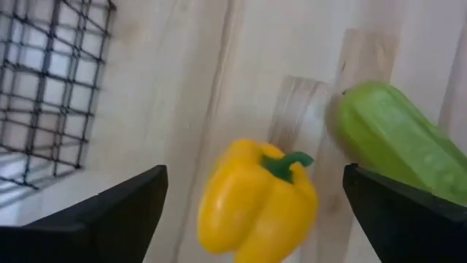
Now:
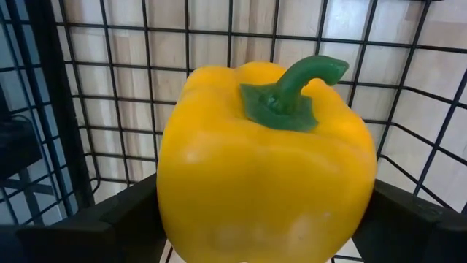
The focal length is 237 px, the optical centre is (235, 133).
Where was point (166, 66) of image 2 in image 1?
out of view
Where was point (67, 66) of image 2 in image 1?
out of view
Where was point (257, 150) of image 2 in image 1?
moved
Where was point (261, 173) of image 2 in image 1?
moved
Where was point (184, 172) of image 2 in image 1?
moved
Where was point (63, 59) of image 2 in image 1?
out of view
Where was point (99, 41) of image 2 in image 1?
out of view
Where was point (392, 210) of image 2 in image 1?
on the gripper
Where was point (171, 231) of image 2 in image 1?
on the gripper
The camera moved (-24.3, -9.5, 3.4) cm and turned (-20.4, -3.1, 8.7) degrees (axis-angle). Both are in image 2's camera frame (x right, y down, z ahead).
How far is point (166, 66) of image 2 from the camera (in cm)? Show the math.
Same point in image 1: out of view, so can't triangulate
Depth by eye ≈ 16.8 cm
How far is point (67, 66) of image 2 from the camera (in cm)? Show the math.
Same point in image 1: out of view, so can't triangulate
Depth by eye ≈ 17.4 cm
